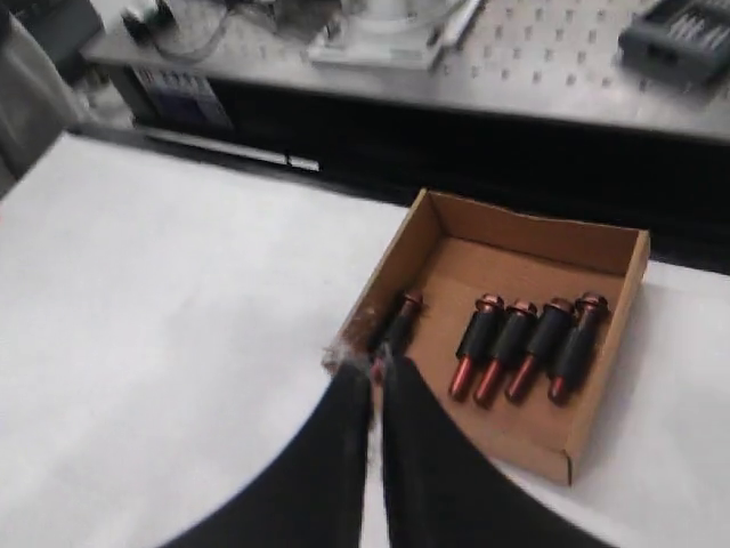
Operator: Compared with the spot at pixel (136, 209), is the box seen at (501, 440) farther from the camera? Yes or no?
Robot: no
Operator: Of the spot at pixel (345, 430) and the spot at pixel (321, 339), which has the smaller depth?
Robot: the spot at pixel (345, 430)
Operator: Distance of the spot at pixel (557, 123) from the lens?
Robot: about 44.5 centimeters
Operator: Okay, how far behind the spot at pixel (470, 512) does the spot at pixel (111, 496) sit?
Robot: about 31.6 centimeters
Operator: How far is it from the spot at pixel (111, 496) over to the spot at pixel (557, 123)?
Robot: about 42.4 centimeters
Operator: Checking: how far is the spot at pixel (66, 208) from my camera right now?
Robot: about 59.2 centimeters
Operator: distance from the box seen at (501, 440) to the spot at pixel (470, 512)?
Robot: about 27.9 centimeters
